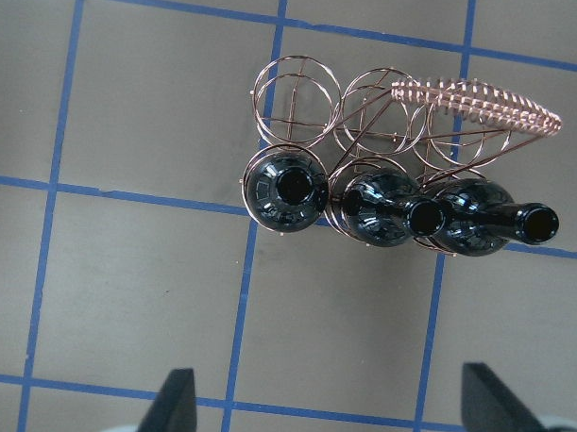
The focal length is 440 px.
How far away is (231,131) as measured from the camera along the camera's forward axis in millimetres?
538

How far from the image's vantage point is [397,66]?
542 mm

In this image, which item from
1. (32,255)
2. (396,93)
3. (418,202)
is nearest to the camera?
(396,93)

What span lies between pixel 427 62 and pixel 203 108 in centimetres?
28.5

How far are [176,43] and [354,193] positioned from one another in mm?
310

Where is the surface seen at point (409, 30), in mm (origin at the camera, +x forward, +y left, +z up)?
(541, -152, 233)

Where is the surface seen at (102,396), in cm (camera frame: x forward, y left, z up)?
(54.1, 22.8, -22.2)

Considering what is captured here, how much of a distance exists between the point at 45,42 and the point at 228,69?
22.2 centimetres

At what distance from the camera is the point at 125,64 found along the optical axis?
0.532 meters

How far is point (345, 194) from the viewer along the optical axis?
407mm

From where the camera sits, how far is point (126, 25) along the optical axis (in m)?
0.531

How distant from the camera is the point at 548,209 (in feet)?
0.959

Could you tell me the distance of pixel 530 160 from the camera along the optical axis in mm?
550

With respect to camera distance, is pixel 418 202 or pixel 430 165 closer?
pixel 418 202

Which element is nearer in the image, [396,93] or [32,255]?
[396,93]

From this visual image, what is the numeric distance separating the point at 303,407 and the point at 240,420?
8.0cm

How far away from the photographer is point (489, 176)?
1.798 ft

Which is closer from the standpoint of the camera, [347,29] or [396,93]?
[396,93]

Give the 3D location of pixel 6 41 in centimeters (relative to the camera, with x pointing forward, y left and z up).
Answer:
(52.7, 34.1, 21.2)

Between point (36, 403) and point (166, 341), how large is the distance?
0.574 feet

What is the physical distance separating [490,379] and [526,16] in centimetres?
56.9

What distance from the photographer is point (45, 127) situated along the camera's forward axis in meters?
0.531

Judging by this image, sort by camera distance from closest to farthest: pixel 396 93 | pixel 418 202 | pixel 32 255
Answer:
pixel 396 93, pixel 418 202, pixel 32 255
